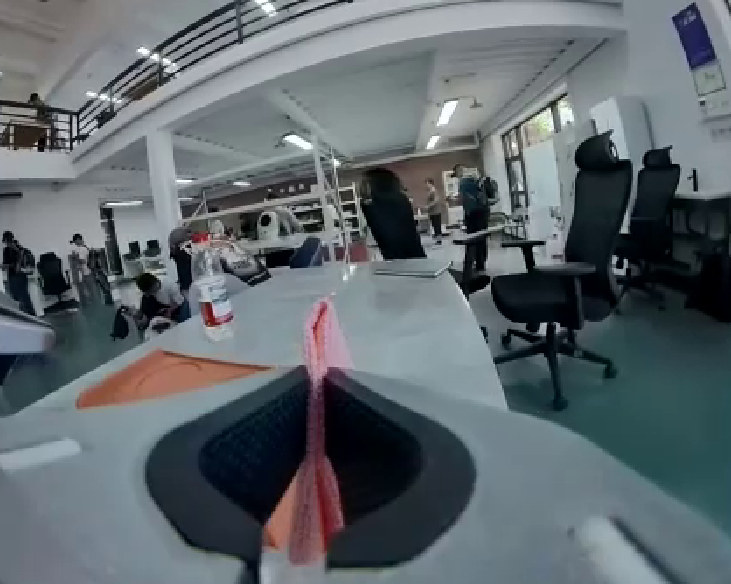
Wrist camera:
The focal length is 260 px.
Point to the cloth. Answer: (x=317, y=408)
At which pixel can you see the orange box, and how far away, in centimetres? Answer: (x=167, y=376), 26.3 centimeters
